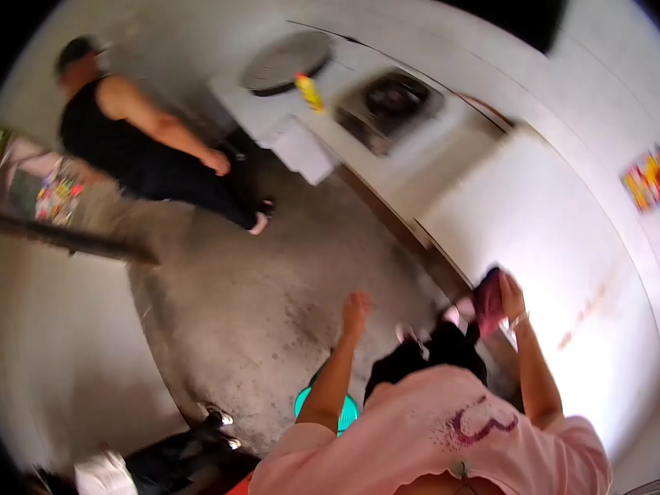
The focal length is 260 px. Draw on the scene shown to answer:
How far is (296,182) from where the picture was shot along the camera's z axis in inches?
67.57

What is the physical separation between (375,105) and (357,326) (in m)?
0.800

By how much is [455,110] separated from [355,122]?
0.411 meters

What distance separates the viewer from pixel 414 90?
2.685 feet

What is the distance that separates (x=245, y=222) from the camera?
1725 mm

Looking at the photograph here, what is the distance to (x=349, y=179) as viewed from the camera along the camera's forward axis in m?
1.625

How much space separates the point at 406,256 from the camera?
4.632 feet

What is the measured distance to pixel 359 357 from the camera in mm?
1368

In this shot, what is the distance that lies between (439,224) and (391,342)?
0.877 metres

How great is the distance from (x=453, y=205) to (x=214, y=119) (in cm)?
164.4

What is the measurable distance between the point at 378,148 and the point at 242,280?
1304 millimetres

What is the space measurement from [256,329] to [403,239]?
1130 mm

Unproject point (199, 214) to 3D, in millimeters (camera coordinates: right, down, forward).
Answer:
(-960, -254, 1688)

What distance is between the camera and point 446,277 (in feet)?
4.187

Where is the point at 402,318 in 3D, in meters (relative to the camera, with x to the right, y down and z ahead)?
(0.398, 0.389, 1.327)

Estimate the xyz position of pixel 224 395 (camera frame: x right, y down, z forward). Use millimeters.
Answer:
(-819, 1087, 1554)

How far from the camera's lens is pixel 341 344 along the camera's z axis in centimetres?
50.0

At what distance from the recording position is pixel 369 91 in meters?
0.875
